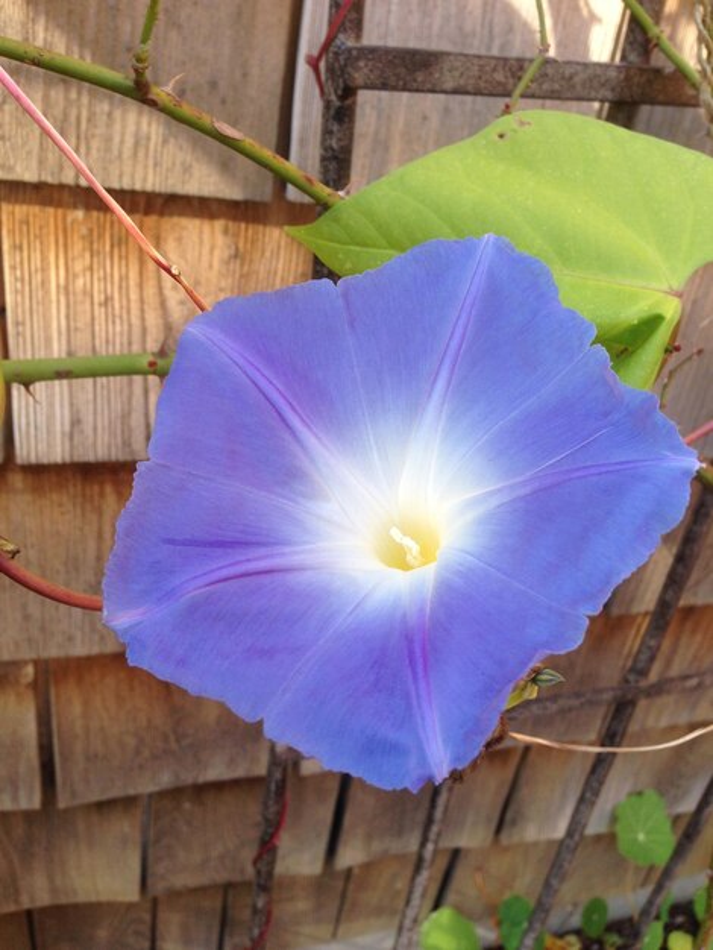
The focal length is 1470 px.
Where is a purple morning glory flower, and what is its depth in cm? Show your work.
Location: (387, 506)
Endpoints: (141, 665), (606, 360)
Apparent size = sqrt((606 - 141)^2 + (665 - 360)^2) = 556 px
Real size ≈ 8.5 cm
Distance = focal length * real size / apparent size = 1470 * 8.5 / 556 = 22.5 cm
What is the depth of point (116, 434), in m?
0.32
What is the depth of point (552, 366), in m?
0.22
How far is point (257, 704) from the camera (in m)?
0.22
